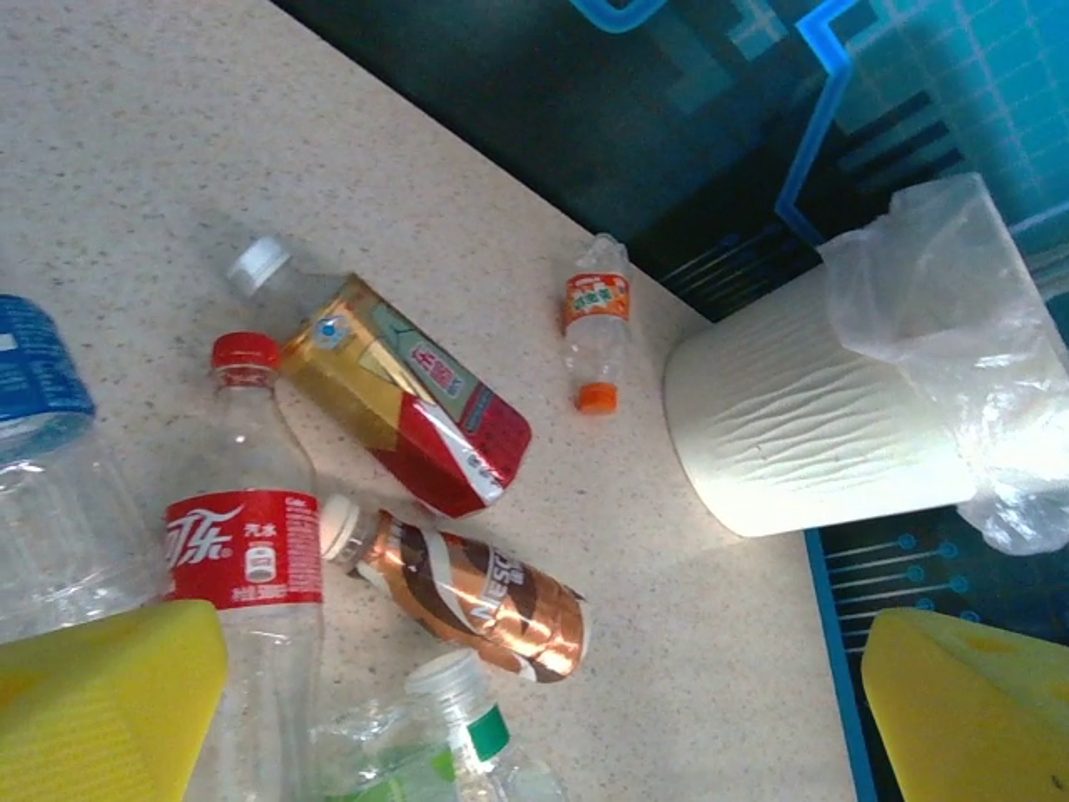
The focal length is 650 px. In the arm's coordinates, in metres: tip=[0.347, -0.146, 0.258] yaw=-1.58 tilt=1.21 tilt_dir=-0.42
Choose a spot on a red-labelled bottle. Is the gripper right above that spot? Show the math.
Red-labelled bottle: at (243, 513)
Going straight down, the gripper lands at: (72, 732)
Offset right in the picture ≈ 0.019 m
Offset up in the picture ≈ 0.075 m
Picture right, in the arm's axes = (cos(yaw), sin(yaw)) = (cos(-1.58), sin(-1.58)) = (-0.009, -1.000)
Picture up, in the arm's axes = (-sin(yaw), cos(yaw)) = (1.000, -0.009)
Move = offset right * picture right + offset up * picture up = 0.019 * (-0.009, -1.000) + 0.075 * (1.000, -0.009) = (0.075, -0.020) m
Target = tip + move = (0.347, -0.146) + (0.075, -0.020) = (0.422, -0.166) m
Length of the move = sqrt(0.075^2 + (-0.020)^2) = 0.078 m
Lined up (within 0.02 m)? 0.078 >= 0.02, so no
